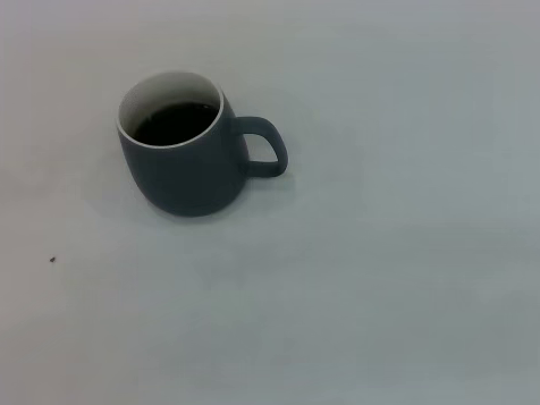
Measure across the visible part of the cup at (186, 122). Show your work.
Real span ≈ 11.6 cm
Edge pixels: (158, 74), (232, 200)
Span in the image = √((232 − 158)² + (200 − 74)²) = 146 px
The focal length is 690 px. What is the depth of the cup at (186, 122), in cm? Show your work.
Depth = focal length × real span / span in the image = 690 × 11.6 / 146 = 54.8 cm
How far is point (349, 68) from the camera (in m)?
0.669
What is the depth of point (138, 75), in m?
0.665
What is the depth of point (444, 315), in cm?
53.5
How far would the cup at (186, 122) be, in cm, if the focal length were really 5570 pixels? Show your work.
Depth = focal length × real span / span in the image = 5570 × 11.6 / 146 = 442.5 cm
